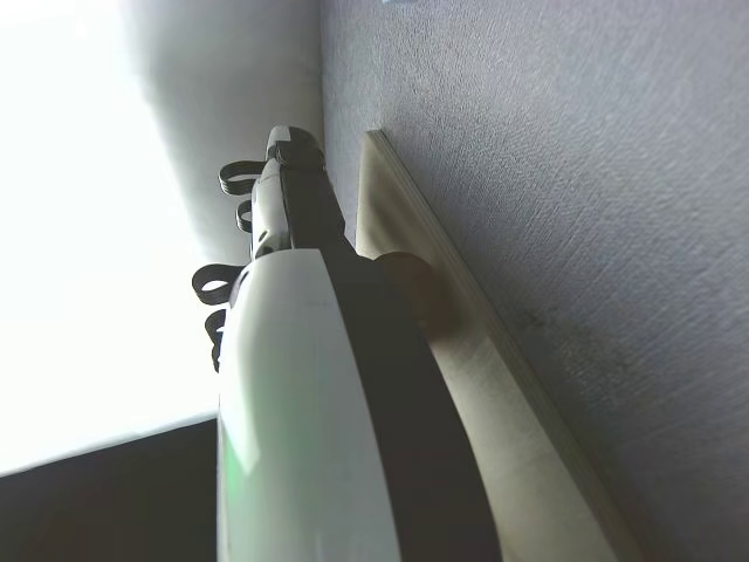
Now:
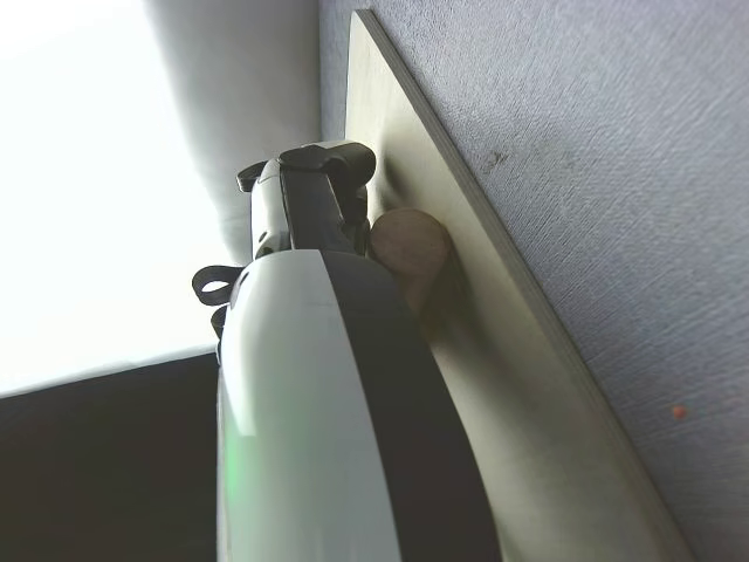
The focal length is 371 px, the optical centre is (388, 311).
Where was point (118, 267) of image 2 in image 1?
[124, 347]
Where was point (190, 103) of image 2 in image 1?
[195, 196]
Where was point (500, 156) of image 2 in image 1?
[535, 320]
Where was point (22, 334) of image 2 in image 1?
[27, 414]
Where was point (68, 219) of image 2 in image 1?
[74, 308]
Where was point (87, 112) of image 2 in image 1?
[92, 211]
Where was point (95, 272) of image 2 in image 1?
[101, 353]
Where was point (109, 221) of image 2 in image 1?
[115, 307]
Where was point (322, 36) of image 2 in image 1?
[326, 131]
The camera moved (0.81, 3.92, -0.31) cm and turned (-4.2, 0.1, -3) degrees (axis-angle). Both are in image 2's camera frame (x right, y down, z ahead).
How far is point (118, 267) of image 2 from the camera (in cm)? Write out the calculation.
Match in image 1: (124, 347)
Lens distortion: too large to triangulate
Depth by eye ≈ 35.6 cm
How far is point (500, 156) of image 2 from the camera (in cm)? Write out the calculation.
Match in image 1: (535, 320)
Lens distortion: small
With the camera's turn undone = (535, 320) rotated by (4.2, -0.1, 3) degrees = (534, 300)
Disparity in y = 300 - 156 = 144 px
Pixels from centre = 300 - 311 = -11 px
Depth = (focal length · move down - pixels from centre · move ahead) / disparity = (371 · 3.92 - (-11) · (-0.31)) / 144 = (1454.32 - 3.41) / 144 = 1450.91 / 144 = 10.1 cm
